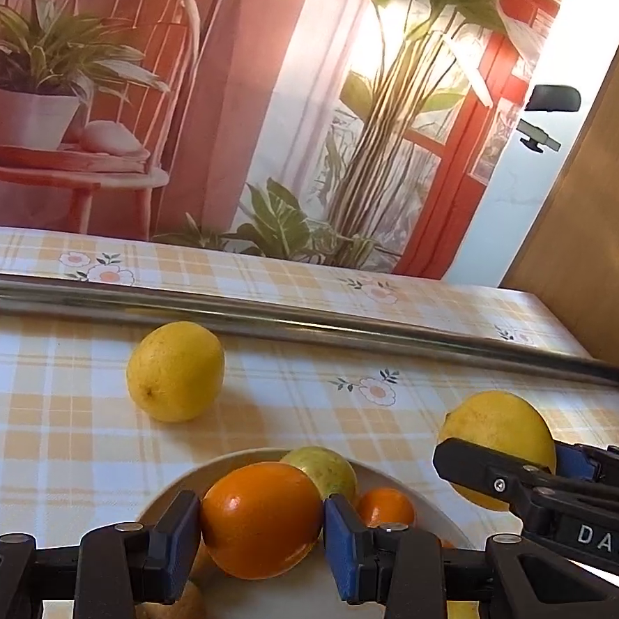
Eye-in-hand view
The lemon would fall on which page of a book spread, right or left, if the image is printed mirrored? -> Right.
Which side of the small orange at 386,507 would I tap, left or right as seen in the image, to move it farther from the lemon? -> Left.
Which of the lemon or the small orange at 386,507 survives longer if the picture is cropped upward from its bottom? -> The lemon.
